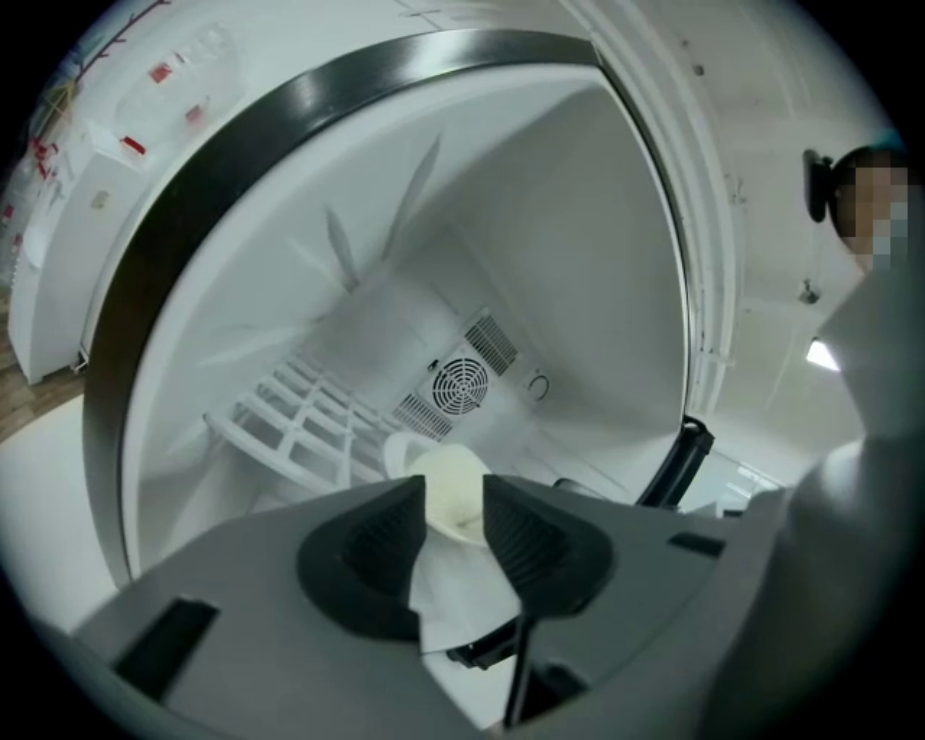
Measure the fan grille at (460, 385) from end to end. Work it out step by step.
Physical span ≈ 8.1 cm
Endpoints: (439, 408), (481, 365)
Apparent span = √((481 − 439)² + (408 − 365)²) = 60 px
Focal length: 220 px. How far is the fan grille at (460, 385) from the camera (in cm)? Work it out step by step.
Distance from the camera = focal length × physical span / apparent span = 220 × 8.1 / 60 = 29.7 cm
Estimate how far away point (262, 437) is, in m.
0.202
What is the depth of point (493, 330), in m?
0.294
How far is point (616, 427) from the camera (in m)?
0.278
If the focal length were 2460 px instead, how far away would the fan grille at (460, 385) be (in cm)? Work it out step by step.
Distance from the camera = focal length × physical span / apparent span = 2460 × 8.1 / 60 = 332.1 cm
